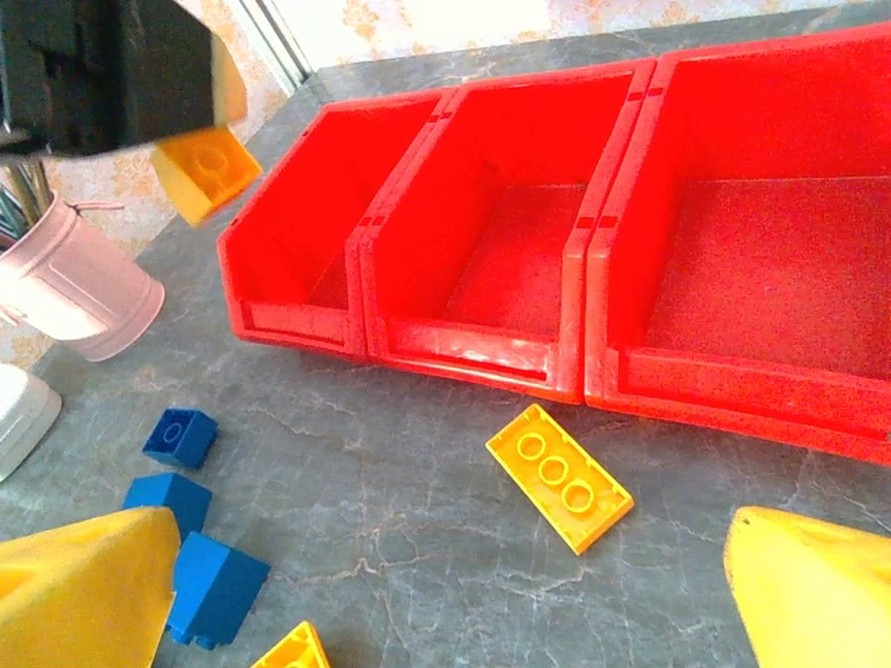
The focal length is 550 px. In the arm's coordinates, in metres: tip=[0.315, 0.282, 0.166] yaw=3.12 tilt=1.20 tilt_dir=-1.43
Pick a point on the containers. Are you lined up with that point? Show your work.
Containers: at (585, 298)
Where the gripper would land if lowered straight down: below the image
Gap right in the image ≈ 0.024 m
Gap up in the image ≈ 0.120 m
Image right, in the arm's axes = (cos(yaw), sin(yaw)) = (cos(3.12), sin(3.12)) = (-1.000, 0.022)
Image up, in the arm's axes = (-sin(yaw), cos(yaw)) = (-0.022, -1.000)
Move = gap right × image right + gap up × image up = 0.024 × (-1.000, 0.022) + 0.120 × (-0.022, -1.000) = (-0.027, -0.119) m
Goal = tip + move = (0.315, 0.282) + (-0.027, -0.119) = (0.288, 0.163) m
Length of the move = √((-0.027)² + (-0.119)²) = 0.122 m
Lined up (within 0.02 m)? 0.122 ≥ 0.02, so no
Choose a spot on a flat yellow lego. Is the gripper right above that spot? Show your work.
Flat yellow lego: at (560, 478)
Where the gripper would land if lowered straight down: below the image
Gap right in the image ≈ -0.007 m
Gap up in the image ≈ 0.072 m
Image right, in the arm's axes = (cos(yaw), sin(yaw)) = (cos(3.12), sin(3.12)) = (-1.000, 0.022)
Image up, in the arm's axes = (-sin(yaw), cos(yaw)) = (-0.022, -1.000)
Move = gap right × image right + gap up × image up = -0.007 × (-1.000, 0.022) + 0.072 × (-0.022, -1.000) = (0.005, -0.072) m
Goal = tip + move = (0.315, 0.282) + (0.005, -0.072) = (0.320, 0.210) m
Length of the move = √(0.005² + (-0.072)²) = 0.072 m
Lined up (within 0.02 m)? 0.072 ≥ 0.02, so no
